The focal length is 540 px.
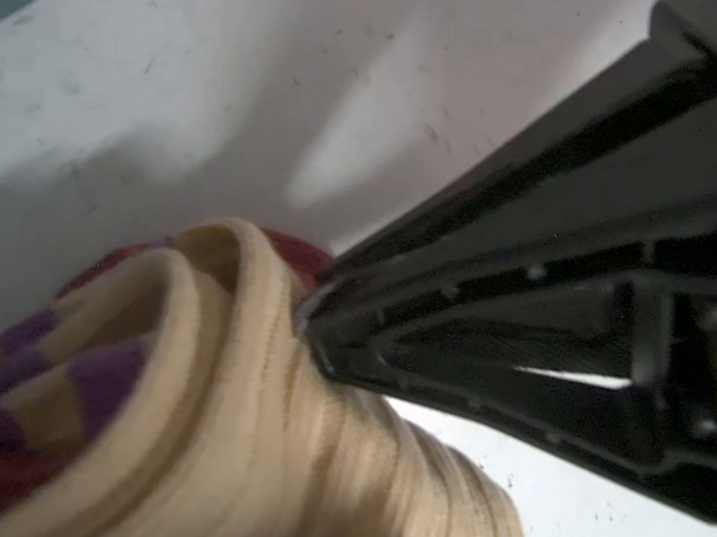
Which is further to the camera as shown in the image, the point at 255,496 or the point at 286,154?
the point at 286,154

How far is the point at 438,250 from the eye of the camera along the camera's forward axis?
8.6 cm

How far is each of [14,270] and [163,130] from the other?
3.8cm

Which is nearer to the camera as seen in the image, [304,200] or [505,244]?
[505,244]

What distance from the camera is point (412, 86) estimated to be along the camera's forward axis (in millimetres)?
149

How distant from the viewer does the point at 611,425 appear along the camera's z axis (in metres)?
0.093

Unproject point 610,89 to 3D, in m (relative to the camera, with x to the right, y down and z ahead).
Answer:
(0.043, -0.028, 0.089)

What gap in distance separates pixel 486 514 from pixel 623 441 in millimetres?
32

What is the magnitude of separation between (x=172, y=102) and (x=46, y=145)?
25 millimetres

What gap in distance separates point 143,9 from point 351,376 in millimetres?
83

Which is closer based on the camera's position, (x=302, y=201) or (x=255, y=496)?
(x=255, y=496)

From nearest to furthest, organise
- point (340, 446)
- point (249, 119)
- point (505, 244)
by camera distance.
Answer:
point (505, 244)
point (340, 446)
point (249, 119)

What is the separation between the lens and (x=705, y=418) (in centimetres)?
7.9

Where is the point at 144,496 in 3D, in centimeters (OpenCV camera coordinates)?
(-3.1, 3.1, 8.1)

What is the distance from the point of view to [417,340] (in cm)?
10.2

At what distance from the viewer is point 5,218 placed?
106 millimetres

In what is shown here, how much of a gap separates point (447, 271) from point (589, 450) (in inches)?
1.57

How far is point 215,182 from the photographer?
0.124 meters

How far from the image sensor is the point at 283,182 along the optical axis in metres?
0.132

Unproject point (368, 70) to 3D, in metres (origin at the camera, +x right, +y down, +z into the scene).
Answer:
(0.003, -0.049, 0.143)

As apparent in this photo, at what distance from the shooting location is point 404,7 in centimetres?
14.8

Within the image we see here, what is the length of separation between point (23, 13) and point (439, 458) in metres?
0.114

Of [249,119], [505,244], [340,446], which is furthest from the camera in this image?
[249,119]
